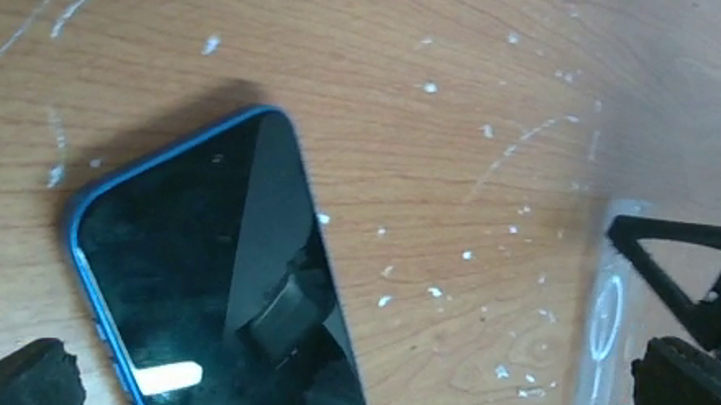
Question: Turning the photo upside down by spinning it 180 degrees, on which side would the phone appear, right or left?
a) right
b) left
Answer: a) right

Question: From the camera's view, which side of the phone, right or left, is farther from the gripper?
a) right
b) left
Answer: b) left

